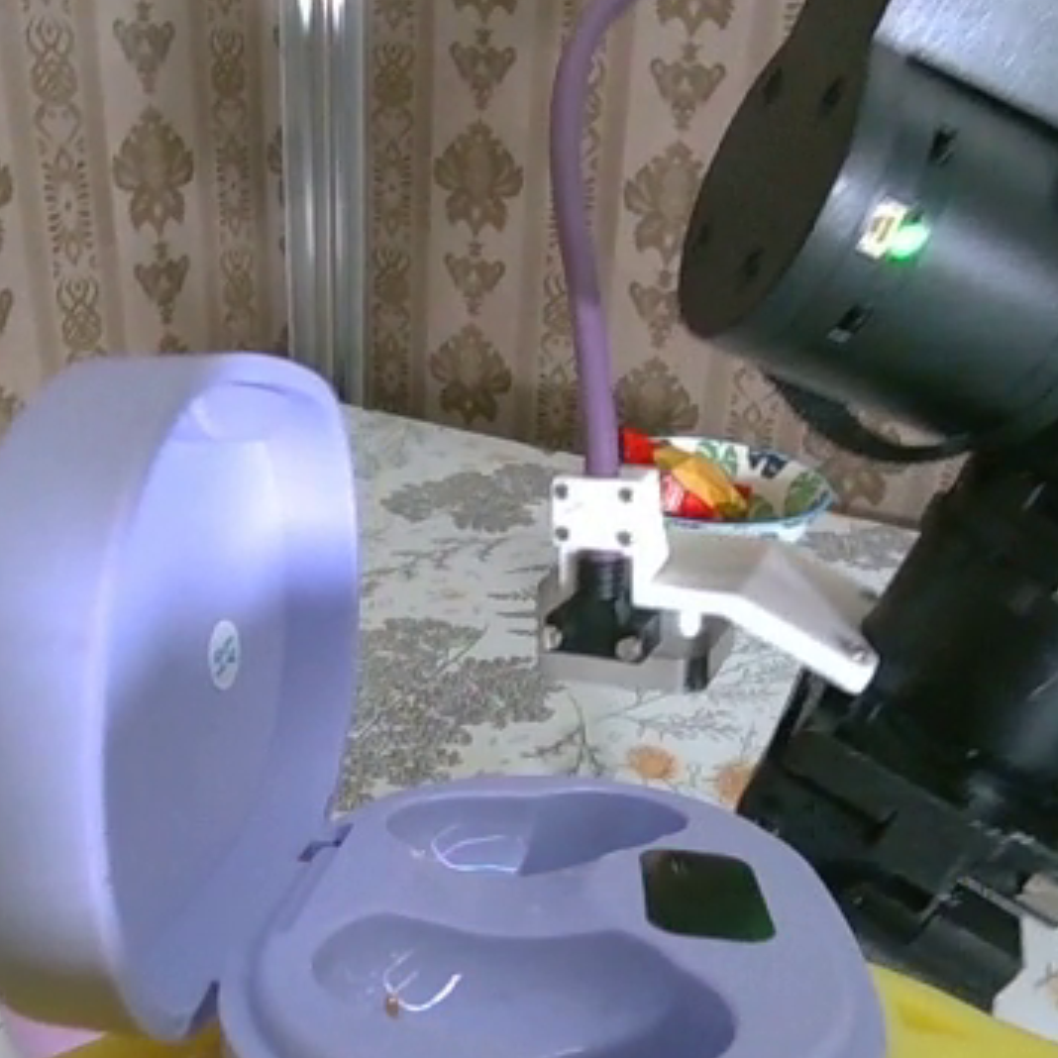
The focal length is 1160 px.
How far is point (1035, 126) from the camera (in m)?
0.179
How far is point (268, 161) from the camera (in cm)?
79.2
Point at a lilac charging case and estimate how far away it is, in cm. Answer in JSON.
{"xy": [551, 1035], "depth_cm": 6.8}
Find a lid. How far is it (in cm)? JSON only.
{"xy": [150, 619], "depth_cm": 7.3}
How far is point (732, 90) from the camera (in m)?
0.689
